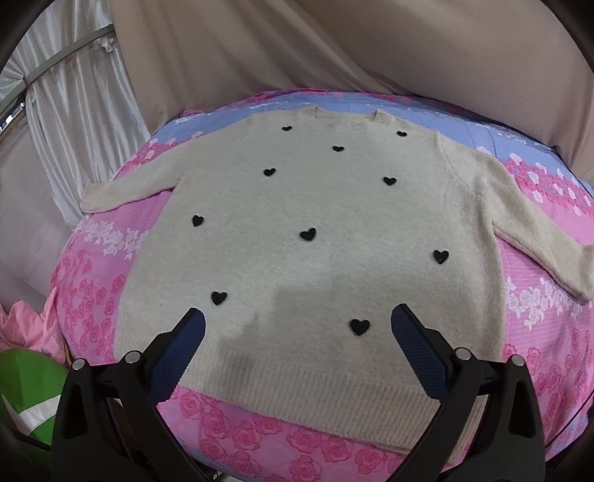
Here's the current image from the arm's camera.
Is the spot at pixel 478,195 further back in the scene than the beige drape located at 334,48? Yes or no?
no
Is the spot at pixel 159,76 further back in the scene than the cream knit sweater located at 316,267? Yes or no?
yes
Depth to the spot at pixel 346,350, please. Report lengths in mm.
193 millimeters
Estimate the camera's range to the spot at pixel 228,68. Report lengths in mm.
503 millimeters
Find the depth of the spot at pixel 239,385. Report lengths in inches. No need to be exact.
7 inches
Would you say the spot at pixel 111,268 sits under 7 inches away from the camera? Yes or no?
no
